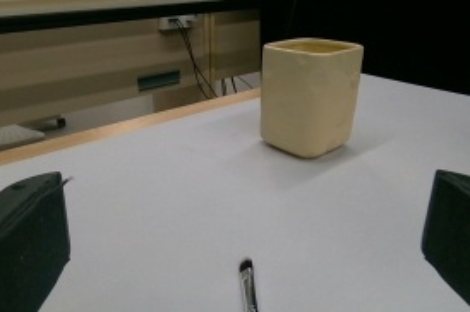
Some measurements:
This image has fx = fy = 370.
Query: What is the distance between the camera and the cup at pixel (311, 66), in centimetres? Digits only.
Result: 34
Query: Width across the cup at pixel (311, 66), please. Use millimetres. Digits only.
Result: 99
